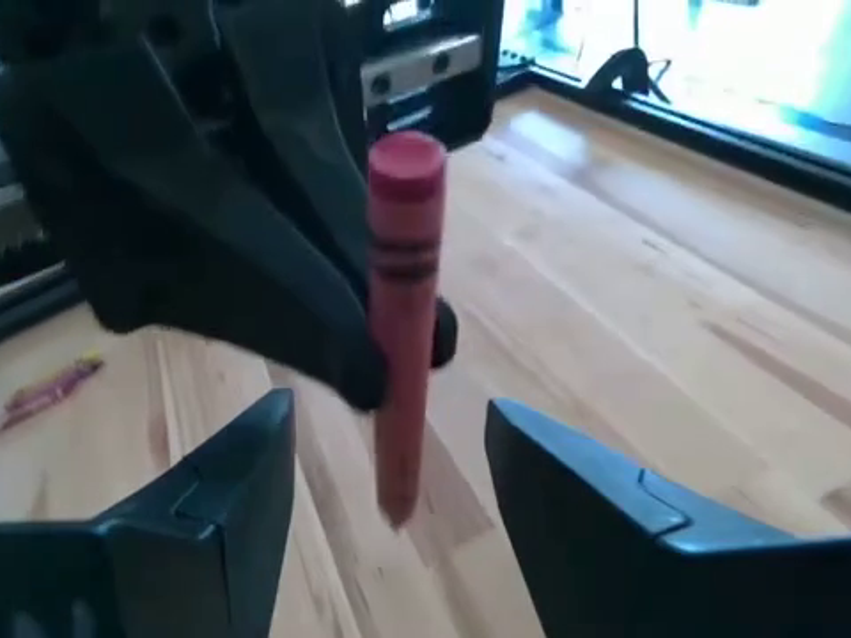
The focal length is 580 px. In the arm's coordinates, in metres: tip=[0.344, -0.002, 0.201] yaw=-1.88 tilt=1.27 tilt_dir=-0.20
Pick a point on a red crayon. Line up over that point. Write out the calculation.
Red crayon: at (405, 266)
Where the gripper would land: (407, 416)
Gap right in the image ≈ 0.011 m
Gap up in the image ≈ -0.016 m, after correcting for the viewing angle (in raw pixels, the point is above the landing spot)
Image right, in the arm's axes = (cos(yaw), sin(yaw)) = (cos(-1.88), sin(-1.88)) = (-0.304, -0.953)
Image up, in the arm's axes = (-sin(yaw), cos(yaw)) = (0.953, -0.304)
Move = gap right × image right + gap up × image up = 0.011 × (-0.304, -0.953) + (-0.016) × (0.953, -0.304) = (-0.019, -0.006) m
Goal = tip + move = (0.344, -0.002) + (-0.019, -0.006) = (0.325, -0.008) m
Length of the move = √((-0.019)² + (-0.006)²) = 0.01992 m
Lined up already (within 0.02 m)? 0.01992 < 0.02, so yes
